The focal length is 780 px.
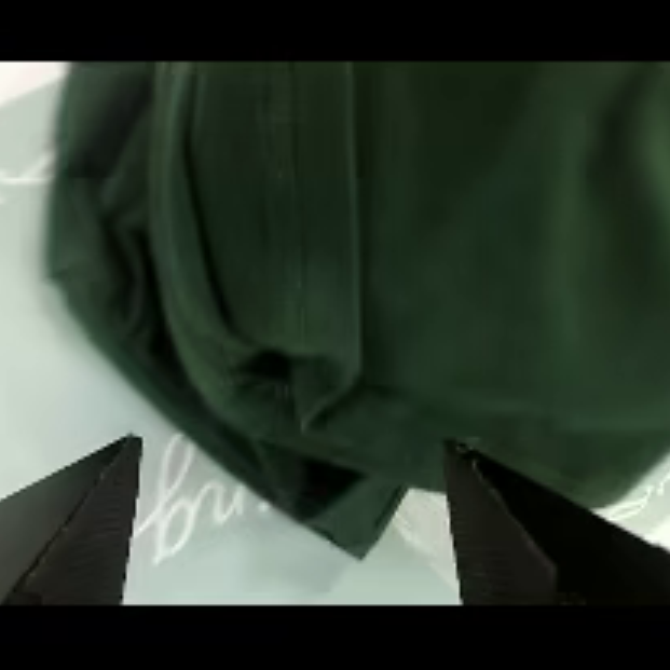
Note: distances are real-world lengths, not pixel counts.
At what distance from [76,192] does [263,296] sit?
0.215 ft

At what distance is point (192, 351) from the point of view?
0.241 m

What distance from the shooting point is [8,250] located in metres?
0.213

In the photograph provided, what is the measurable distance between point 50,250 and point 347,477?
128 mm

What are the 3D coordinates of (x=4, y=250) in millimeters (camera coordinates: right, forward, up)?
(-92, 213, 23)

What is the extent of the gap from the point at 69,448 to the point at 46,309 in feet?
0.142

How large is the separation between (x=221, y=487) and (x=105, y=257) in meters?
0.085

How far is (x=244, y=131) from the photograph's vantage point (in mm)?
234

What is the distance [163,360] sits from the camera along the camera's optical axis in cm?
23.8

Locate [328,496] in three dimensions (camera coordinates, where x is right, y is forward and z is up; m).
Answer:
(-0.002, 0.273, -0.057)

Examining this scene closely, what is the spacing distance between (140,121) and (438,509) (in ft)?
0.572

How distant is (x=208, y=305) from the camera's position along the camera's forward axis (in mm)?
242

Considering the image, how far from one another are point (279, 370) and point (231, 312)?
2.7 cm

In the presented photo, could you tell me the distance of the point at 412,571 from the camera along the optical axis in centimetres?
29.6

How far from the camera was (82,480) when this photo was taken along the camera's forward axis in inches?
4.00

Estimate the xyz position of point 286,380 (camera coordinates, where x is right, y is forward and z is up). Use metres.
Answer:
(-0.016, 0.260, -0.015)

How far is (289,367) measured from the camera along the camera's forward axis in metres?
0.259

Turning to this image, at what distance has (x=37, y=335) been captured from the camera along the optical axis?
22.1cm
